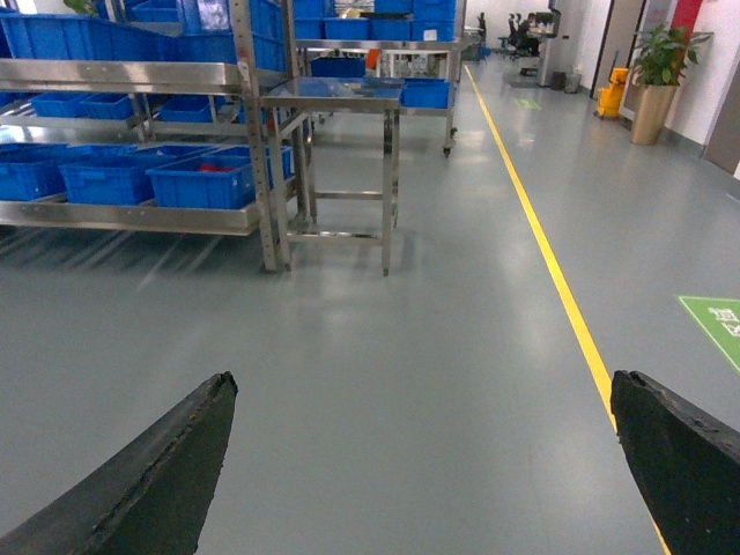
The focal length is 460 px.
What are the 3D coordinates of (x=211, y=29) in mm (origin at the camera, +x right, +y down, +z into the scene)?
(-711, -1108, 1978)

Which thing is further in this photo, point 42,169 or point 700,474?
point 42,169

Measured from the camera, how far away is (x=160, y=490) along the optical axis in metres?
0.072

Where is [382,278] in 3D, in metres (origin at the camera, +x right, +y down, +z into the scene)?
(0.021, -0.047, 2.146)

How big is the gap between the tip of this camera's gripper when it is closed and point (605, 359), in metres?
1.769

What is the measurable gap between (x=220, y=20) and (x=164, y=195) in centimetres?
78.9

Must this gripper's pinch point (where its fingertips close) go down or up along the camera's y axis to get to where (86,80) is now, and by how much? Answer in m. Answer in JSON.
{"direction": "up", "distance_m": 0.765}

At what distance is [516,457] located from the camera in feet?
4.248

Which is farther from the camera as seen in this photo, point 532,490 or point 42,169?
point 42,169

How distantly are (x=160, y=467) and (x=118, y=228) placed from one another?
7.128 ft

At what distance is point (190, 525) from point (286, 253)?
6.918ft

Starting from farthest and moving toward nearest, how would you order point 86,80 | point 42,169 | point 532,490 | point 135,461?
point 42,169 → point 86,80 → point 532,490 → point 135,461

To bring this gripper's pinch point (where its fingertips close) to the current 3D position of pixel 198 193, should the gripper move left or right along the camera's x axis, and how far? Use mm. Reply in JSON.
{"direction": "left", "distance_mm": 727}

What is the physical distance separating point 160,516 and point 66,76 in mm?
2067

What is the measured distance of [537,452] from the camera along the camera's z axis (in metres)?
1.312

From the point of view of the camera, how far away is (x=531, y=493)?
1.202 m

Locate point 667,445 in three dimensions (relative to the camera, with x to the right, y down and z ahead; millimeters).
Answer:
(52, 28, 83)

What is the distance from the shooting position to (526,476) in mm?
1243

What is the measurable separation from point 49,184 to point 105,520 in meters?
2.496

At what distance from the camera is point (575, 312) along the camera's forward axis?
1907 millimetres

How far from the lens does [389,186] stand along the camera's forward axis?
1928 millimetres

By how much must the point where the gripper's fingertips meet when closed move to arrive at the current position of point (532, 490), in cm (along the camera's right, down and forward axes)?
(39.3, 50.4, 110.4)

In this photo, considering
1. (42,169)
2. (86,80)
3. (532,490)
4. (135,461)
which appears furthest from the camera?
(42,169)

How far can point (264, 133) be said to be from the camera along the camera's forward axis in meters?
1.952

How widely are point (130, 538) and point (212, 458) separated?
0.024 metres

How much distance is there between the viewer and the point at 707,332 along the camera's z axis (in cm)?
180.7
